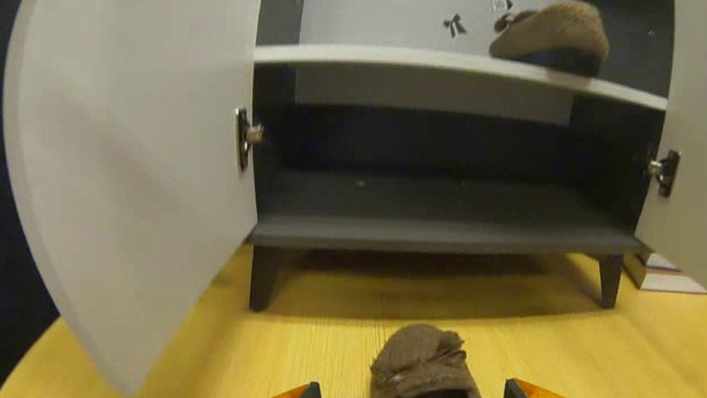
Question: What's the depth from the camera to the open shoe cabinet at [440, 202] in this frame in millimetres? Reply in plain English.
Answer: Around 442 mm.

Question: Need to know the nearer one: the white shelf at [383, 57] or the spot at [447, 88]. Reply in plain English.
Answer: The white shelf at [383, 57] is in front.

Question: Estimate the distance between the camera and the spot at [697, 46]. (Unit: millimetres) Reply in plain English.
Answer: It's about 225 mm away.

